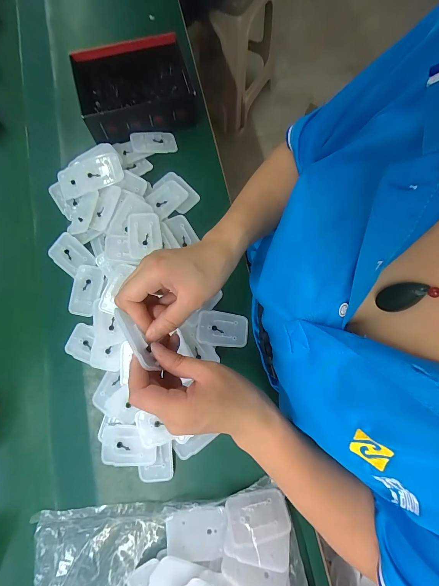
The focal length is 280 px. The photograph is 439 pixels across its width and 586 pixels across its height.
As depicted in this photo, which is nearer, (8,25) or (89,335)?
(89,335)

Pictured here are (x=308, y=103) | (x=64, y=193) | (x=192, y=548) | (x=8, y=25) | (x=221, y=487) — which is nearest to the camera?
(x=192, y=548)

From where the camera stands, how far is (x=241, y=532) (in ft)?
0.994

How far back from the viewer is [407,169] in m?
0.136

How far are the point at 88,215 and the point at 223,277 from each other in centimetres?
25.1

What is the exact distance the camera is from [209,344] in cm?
36.3

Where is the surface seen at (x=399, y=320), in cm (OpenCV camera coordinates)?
(11.1, 1.7, 17.2)

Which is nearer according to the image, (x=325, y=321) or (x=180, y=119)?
(x=325, y=321)

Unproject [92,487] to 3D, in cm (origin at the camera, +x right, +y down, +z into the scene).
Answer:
(-15.7, 23.8, 33.9)

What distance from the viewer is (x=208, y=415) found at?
213mm

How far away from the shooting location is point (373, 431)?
6.92 inches

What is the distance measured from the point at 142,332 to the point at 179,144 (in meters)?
0.338

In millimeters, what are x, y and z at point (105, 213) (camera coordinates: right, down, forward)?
(-162, -112, 388)

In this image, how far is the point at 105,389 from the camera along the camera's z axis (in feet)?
1.157

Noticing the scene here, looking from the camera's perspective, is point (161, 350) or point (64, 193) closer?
point (161, 350)

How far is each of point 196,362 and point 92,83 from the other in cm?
47.1

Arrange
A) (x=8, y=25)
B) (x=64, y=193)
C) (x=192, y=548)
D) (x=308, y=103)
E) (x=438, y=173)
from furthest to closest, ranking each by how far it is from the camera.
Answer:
(x=308, y=103) > (x=8, y=25) > (x=64, y=193) > (x=192, y=548) > (x=438, y=173)

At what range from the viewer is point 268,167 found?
0.330 metres

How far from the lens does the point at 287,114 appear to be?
133.0cm

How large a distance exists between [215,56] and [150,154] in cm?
88.2

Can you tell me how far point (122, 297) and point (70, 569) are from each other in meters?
0.320

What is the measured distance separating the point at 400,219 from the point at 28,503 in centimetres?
48.6

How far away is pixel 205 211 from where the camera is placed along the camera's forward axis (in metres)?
0.421
